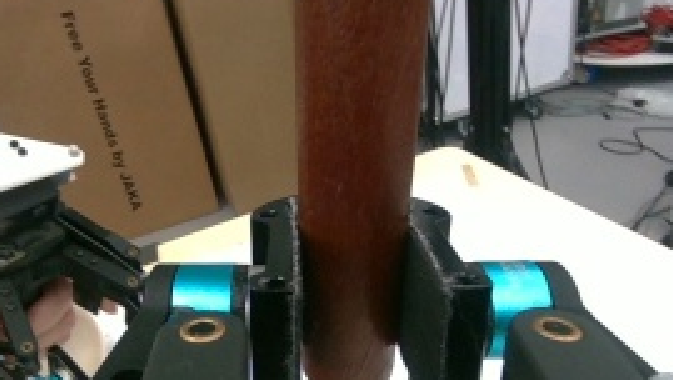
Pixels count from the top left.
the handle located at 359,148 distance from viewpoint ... 0.08 meters
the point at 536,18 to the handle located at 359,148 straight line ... 2.59 meters
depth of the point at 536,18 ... 2.42 meters
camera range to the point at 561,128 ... 2.41 meters
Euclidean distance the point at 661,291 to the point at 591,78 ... 2.68 meters
